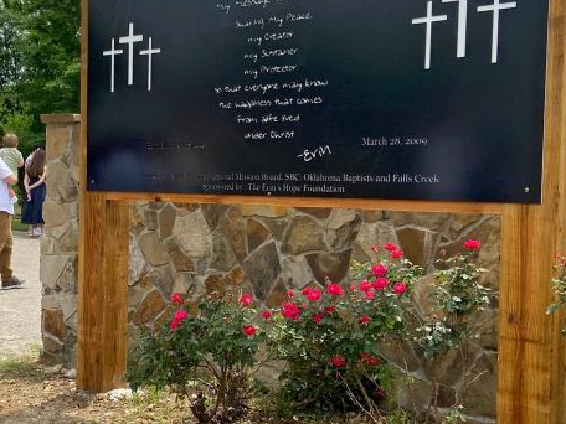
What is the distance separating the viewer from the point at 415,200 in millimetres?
3986

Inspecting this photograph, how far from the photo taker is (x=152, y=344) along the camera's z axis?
14.8ft

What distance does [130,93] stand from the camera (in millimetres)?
5081

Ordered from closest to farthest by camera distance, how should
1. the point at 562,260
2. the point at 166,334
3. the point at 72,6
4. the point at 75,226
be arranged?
1. the point at 562,260
2. the point at 166,334
3. the point at 75,226
4. the point at 72,6

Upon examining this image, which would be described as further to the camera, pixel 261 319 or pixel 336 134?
pixel 261 319

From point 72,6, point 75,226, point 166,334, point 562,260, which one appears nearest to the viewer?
point 562,260

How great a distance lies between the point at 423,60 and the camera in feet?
13.0

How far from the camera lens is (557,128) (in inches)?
143

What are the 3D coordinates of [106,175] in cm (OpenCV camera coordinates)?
(-111, -23, 522)

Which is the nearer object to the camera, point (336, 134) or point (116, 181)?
point (336, 134)

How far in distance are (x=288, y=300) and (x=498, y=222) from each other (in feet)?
3.85

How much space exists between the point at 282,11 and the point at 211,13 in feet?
1.61

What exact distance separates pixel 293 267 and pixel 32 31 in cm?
2917

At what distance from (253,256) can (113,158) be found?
1.11 meters

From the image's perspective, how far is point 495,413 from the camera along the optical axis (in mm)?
4504

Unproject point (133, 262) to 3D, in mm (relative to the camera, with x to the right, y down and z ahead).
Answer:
(-1091, 367, 6070)

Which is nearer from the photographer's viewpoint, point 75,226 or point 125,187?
point 125,187

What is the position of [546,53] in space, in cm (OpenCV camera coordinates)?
(107, -65, 364)

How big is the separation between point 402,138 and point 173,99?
1.50 metres

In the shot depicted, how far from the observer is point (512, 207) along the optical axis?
3721mm

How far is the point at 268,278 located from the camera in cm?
543

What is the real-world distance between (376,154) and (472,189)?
0.51 meters

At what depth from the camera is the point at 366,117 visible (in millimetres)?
4153
